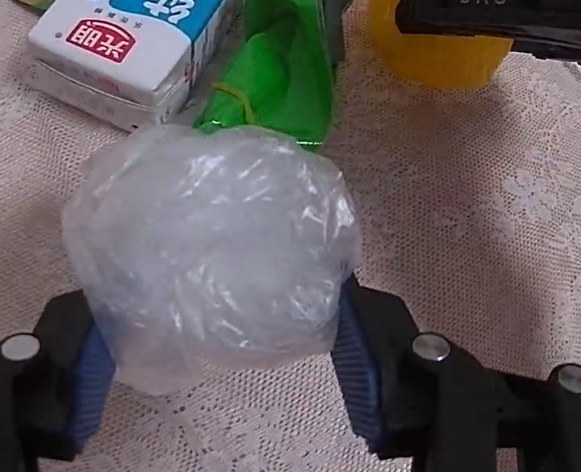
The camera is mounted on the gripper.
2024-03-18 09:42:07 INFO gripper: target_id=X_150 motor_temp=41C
Prompt: i need the depth for the blue-and-white milk carton at (144, 16)
Report lengths in cm.
Response: 17.6 cm

Prompt: What depth does the camera see the spot at (369, 265) at in cm?
Response: 20.8 cm

Prompt: How far does the camera sit from the spot at (299, 234) in cm?
Response: 9.5 cm

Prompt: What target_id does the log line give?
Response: The log line gives the target_id as X_150.

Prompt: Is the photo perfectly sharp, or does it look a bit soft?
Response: The photo looks a bit soft, with fine details slightly blurred.

Prompt: Give me the depth of the spot at (285, 103). Report lengths in cm.
Response: 19.0 cm

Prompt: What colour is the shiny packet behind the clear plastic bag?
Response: The shiny packet is bright green.

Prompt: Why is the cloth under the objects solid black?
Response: The cloth isn't black; it is a pale pinkish, lacy-patterned fabric.

